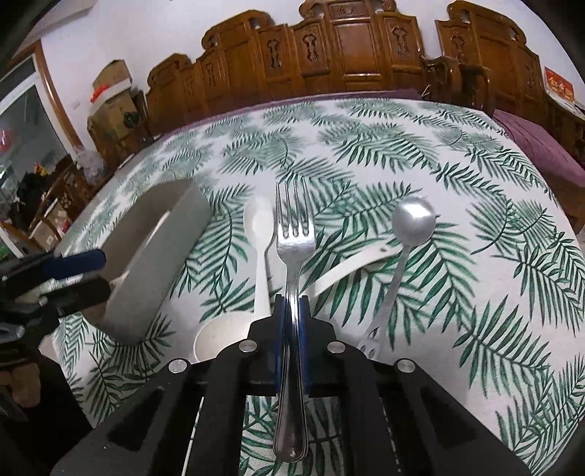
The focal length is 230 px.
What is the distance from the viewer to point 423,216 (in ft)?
0.559

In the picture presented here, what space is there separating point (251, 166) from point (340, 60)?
1.036 metres

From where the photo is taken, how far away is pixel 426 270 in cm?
16.0

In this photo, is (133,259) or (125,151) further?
(125,151)

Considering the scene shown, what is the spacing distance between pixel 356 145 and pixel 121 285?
13.97 inches

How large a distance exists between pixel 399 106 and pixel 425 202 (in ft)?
1.284

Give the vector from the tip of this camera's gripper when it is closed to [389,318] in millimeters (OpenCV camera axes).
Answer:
(70, 15, 16)

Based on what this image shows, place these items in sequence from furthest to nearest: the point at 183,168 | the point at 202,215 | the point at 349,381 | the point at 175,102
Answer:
1. the point at 175,102
2. the point at 183,168
3. the point at 202,215
4. the point at 349,381

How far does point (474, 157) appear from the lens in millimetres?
236

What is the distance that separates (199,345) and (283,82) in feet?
4.416

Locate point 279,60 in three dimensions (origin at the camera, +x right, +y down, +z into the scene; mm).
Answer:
(-70, -1065, 958)

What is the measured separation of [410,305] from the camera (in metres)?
0.147

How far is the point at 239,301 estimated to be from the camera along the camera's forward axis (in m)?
0.188

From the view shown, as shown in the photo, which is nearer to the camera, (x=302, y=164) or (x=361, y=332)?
(x=361, y=332)

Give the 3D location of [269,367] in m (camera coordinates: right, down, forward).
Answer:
(-0.008, 0.043, 0.071)

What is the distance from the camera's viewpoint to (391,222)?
0.201 meters

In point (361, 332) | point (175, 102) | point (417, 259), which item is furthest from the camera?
point (175, 102)

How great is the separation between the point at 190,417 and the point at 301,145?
37.7 cm

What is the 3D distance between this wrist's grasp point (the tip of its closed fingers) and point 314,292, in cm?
2.8

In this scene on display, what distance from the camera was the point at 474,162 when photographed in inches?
9.03

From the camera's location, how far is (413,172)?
241 mm

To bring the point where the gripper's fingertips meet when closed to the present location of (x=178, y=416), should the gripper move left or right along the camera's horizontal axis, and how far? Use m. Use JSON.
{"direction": "left", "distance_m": 0.035}

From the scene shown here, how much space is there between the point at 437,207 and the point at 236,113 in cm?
129.2

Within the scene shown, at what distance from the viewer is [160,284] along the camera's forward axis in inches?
8.08

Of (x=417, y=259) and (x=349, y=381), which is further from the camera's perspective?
(x=417, y=259)

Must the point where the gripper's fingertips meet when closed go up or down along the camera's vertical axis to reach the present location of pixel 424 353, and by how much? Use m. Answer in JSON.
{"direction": "down", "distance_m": 0.035}

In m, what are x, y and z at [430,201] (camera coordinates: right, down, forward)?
(0.149, -0.049, 0.205)
